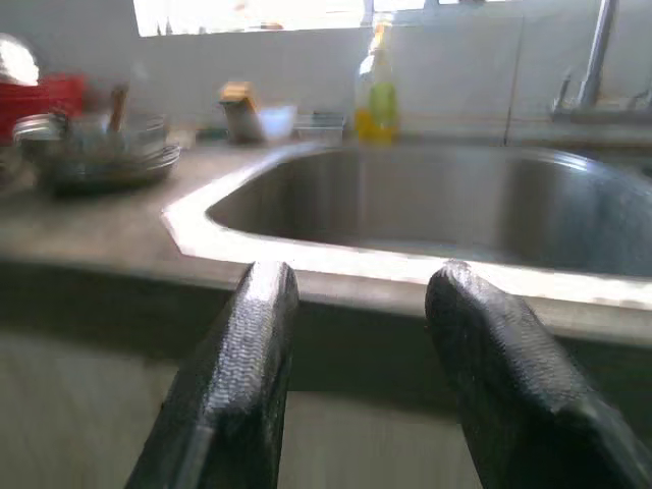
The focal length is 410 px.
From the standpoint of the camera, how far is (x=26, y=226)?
0.346 meters

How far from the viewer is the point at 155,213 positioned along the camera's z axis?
37.0 cm

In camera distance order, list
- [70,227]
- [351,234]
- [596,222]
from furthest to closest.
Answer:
[351,234] → [596,222] → [70,227]

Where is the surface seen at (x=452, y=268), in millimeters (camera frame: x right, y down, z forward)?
(29, 7, 93)

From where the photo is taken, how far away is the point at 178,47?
79.8 cm

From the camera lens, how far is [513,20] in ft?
2.051

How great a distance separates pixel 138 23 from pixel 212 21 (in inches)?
6.64

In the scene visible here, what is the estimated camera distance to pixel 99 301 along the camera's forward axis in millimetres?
280

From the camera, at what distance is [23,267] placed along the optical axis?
11.39 inches

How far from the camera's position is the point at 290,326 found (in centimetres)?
8.6

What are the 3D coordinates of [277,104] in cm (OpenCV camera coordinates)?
(-8.8, -25.3, 77.2)

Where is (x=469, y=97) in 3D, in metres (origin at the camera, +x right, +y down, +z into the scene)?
(0.239, -0.235, 0.680)

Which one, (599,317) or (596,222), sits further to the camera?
(596,222)

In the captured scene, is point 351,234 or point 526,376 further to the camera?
point 351,234

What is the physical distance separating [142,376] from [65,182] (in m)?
0.213

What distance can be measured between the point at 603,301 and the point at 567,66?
552 mm

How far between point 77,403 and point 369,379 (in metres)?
0.301

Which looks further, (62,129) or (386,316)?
(62,129)

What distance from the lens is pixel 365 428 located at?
10.81 inches

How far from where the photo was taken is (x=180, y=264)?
271 millimetres

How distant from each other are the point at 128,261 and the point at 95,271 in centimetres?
2.1

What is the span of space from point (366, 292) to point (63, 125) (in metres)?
0.437

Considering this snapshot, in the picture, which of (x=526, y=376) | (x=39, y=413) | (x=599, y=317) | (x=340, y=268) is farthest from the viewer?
(x=39, y=413)
